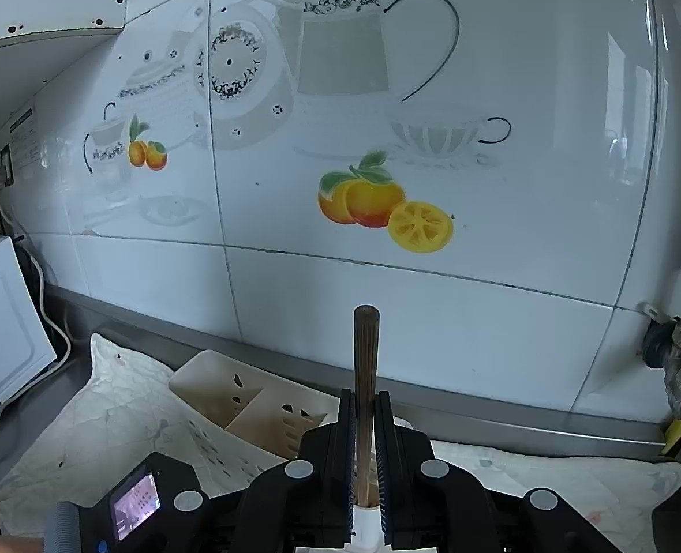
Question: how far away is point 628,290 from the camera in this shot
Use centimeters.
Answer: 19.3 centimeters

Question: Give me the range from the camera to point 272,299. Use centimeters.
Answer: 32.2 centimeters

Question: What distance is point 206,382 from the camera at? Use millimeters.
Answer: 292 millimeters

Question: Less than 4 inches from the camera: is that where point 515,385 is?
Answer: no

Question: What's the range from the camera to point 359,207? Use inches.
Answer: 10.0 inches

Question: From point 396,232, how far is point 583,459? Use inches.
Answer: 10.0 inches

